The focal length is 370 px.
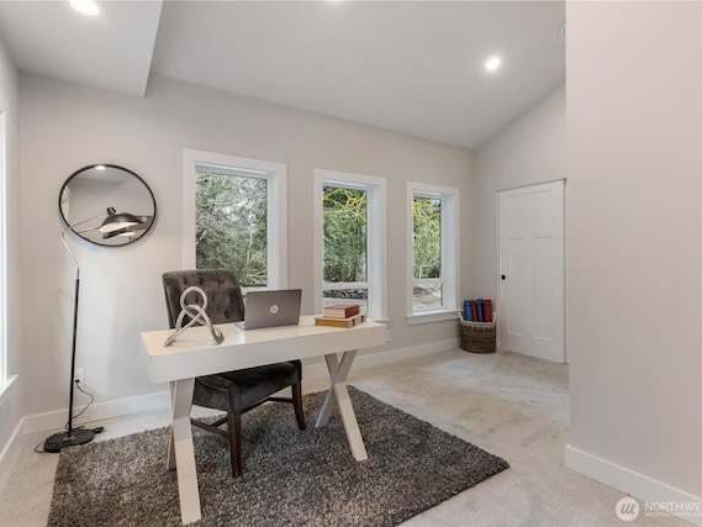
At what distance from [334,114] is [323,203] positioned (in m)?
0.84

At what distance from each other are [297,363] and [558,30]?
3317 mm

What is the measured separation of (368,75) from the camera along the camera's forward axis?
10.2 ft

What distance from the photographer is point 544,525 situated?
152 cm

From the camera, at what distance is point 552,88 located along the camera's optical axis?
3.87 metres

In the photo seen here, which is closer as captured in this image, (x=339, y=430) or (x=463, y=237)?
(x=339, y=430)

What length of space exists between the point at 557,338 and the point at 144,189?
13.6 ft

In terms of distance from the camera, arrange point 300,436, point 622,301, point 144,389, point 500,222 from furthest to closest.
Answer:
point 500,222 → point 144,389 → point 300,436 → point 622,301

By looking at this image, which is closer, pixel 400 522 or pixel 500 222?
pixel 400 522

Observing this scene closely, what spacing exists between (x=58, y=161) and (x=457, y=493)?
3015 mm

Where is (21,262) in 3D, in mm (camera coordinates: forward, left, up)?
(2222, 2083, 8)

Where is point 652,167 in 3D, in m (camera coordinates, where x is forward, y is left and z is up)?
(1.68, -1.32, 0.42)

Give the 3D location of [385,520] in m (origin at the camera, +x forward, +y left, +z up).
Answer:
(1.50, -0.14, -1.04)

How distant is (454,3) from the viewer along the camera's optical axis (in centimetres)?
259

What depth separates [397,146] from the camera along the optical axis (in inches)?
158

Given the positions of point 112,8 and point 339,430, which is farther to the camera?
point 339,430

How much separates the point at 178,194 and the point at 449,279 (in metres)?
3.23

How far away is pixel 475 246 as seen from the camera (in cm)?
474

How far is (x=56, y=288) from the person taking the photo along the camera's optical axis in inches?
91.6

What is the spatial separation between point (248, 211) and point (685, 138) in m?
2.79

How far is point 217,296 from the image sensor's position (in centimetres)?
238

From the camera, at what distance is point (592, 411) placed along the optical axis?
6.20 ft

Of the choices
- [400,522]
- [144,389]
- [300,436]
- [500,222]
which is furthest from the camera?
[500,222]
